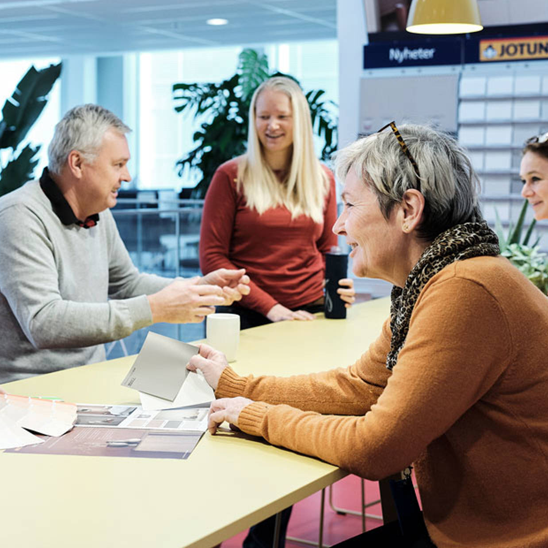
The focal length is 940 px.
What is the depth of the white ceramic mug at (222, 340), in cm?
241.4
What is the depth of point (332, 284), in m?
3.174
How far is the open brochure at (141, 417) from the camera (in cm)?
187.1
